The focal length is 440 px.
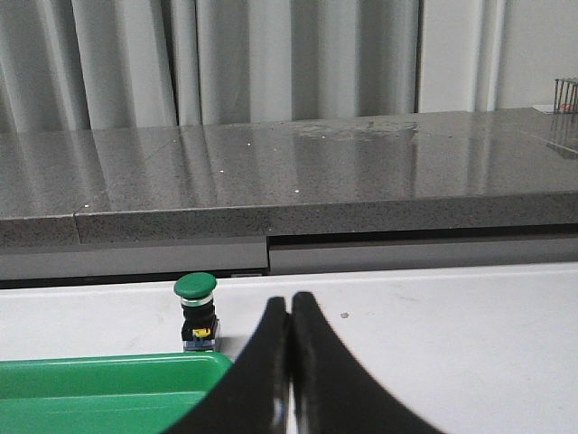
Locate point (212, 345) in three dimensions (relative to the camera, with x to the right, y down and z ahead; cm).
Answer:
(-6.8, 12.8, 41.2)

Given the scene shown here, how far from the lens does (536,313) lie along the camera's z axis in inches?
18.30

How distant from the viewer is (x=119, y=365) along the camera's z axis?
0.384 meters

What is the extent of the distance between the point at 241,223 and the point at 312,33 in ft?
2.281

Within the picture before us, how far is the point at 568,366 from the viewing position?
0.391 metres

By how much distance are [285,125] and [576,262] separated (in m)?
0.661

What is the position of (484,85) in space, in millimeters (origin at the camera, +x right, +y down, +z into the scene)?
(479, -292, 1083)

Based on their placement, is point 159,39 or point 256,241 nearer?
point 256,241

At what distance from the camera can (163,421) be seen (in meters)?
0.356

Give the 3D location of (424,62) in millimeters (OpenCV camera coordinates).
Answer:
(334, -345, 1078)

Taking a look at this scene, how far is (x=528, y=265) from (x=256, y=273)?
1.114ft

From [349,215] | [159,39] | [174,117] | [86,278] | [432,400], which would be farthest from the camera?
[174,117]

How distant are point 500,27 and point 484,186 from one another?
656 millimetres

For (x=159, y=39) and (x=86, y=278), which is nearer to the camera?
(x=86, y=278)

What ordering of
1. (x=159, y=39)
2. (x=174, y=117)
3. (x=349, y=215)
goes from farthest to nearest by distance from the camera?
(x=174, y=117) > (x=159, y=39) > (x=349, y=215)

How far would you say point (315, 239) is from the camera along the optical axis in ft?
1.831

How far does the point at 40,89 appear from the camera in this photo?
1109mm

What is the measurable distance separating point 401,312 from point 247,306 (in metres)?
0.169

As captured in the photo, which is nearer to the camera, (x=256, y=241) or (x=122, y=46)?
(x=256, y=241)

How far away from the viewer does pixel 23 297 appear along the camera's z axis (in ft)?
1.812

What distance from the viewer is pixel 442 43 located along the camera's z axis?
1059 millimetres

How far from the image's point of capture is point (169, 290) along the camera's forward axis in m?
0.547

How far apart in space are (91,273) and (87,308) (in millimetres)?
68
